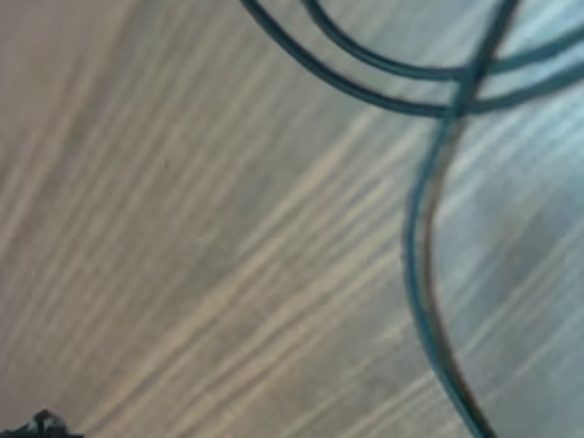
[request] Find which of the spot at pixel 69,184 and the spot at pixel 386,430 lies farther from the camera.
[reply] The spot at pixel 69,184, it's more distant.
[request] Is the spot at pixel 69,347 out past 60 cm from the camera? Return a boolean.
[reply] false
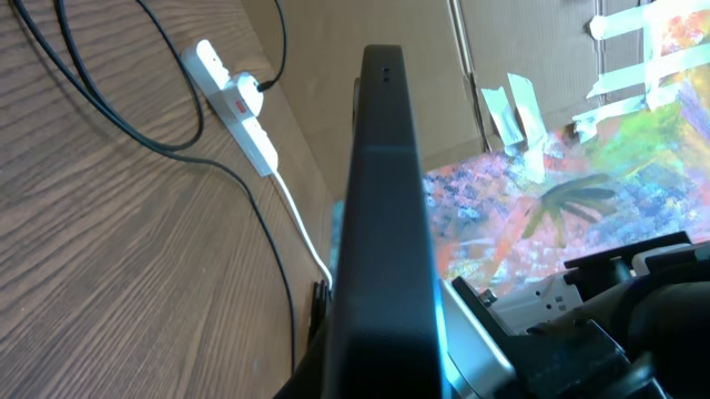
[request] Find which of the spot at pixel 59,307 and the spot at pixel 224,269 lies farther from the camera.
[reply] The spot at pixel 224,269, it's more distant.
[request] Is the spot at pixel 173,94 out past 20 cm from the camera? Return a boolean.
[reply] true
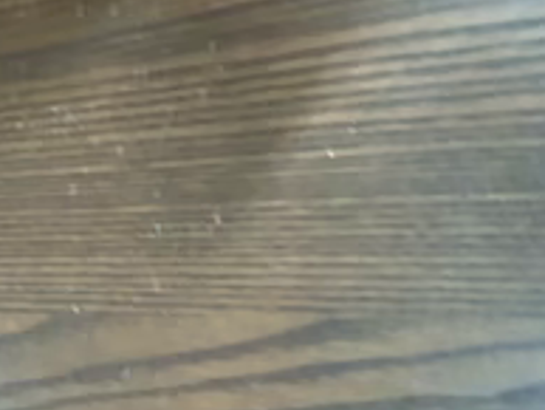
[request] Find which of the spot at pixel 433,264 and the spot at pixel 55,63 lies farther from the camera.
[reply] The spot at pixel 55,63, it's more distant.
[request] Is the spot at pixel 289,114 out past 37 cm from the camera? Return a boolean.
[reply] false
